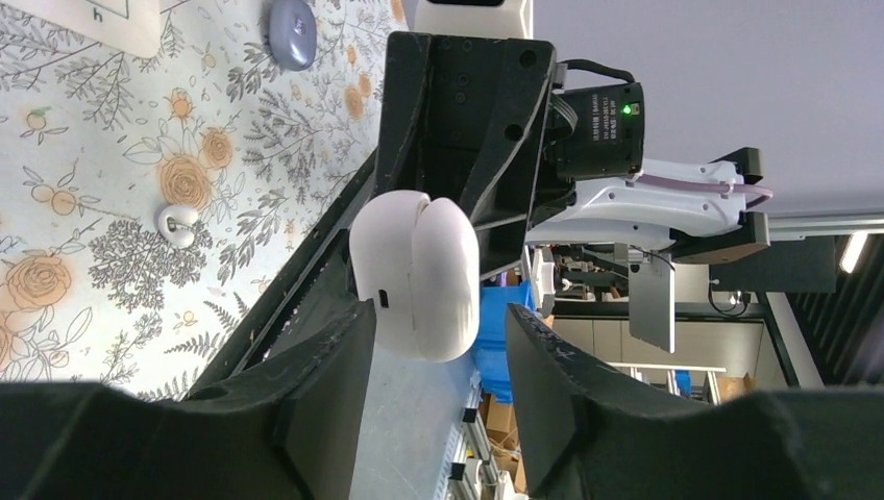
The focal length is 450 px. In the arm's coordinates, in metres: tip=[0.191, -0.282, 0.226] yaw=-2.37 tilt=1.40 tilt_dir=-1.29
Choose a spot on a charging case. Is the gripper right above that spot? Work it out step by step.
Charging case: pixel (413, 234)
Spot straight below the gripper: (36, 318)
Gap right in the image ≈ -0.020 m (measured in the arm's xy plane; from this camera angle, the point appears right of the landing spot)
Gap up in the image ≈ 0.021 m
Image right, in the arm's axes = (cos(yaw), sin(yaw)) = (cos(-2.37), sin(-2.37)) = (-0.717, -0.697)
Image up, in the arm's axes = (-sin(yaw), cos(yaw)) = (0.697, -0.717)
Move = gap right × image right + gap up × image up = -0.020 × (-0.717, -0.697) + 0.021 × (0.697, -0.717) = (0.029, -0.001) m
Goal = tip + move = (0.191, -0.282) + (0.029, -0.001) = (0.220, -0.283) m
Distance to move = √(0.029² + (-0.001)²) = 0.029 m
Lined up (within 0.02 m)? 0.029 ≥ 0.02, so no
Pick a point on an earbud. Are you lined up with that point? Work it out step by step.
Earbud: pixel (179, 216)
Spot straight below the gripper: (36, 318)
Gap right in the image ≈ 0.066 m
Gap up in the image ≈ 0.070 m
Image right, in the arm's axes = (cos(yaw), sin(yaw)) = (cos(-2.37), sin(-2.37)) = (-0.717, -0.697)
Image up, in the arm's axes = (-sin(yaw), cos(yaw)) = (0.697, -0.717)
Move = gap right × image right + gap up × image up = 0.066 × (-0.717, -0.697) + 0.070 × (0.697, -0.717) = (0.001, -0.096) m
Goal = tip + move = (0.191, -0.282) + (0.001, -0.096) = (0.192, -0.378) m
Distance to move = √(0.001² + (-0.096)²) = 0.096 m
Lined up (within 0.02 m)? 0.096 ≥ 0.02, so no
